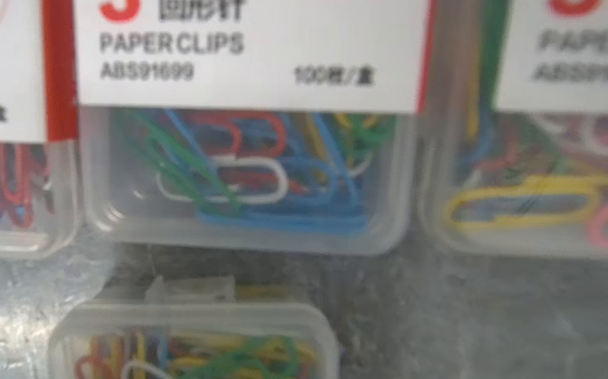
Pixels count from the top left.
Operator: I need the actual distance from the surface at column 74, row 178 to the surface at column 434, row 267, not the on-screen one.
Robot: ~7.3 centimetres
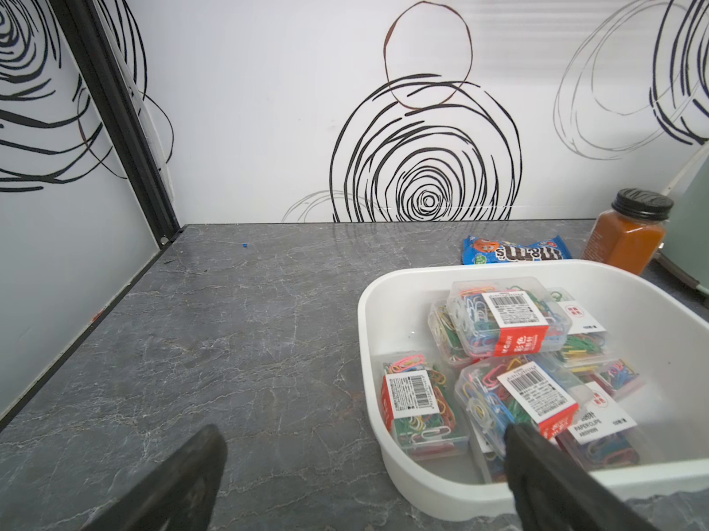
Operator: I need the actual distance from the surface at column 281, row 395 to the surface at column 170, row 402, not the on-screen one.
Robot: ~8.7 centimetres
